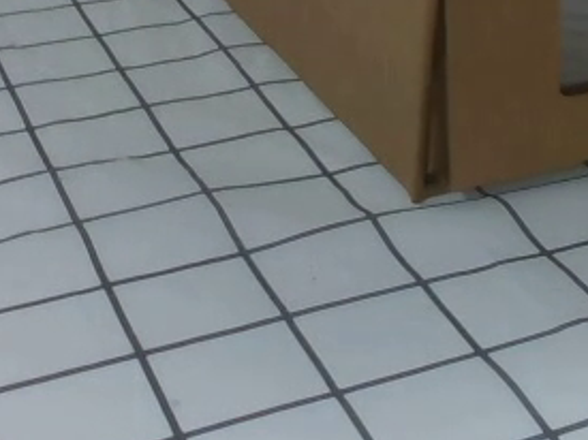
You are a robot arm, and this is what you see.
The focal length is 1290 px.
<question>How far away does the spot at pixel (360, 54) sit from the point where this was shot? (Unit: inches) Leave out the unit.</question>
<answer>19.1</answer>
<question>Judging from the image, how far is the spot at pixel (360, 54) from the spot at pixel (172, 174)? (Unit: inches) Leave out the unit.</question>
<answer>3.3</answer>
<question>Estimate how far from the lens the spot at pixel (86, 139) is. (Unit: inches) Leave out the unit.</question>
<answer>19.8</answer>
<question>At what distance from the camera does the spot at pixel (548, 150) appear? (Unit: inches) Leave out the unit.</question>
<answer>19.0</answer>
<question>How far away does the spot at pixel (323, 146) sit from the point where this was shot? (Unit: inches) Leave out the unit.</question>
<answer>19.8</answer>
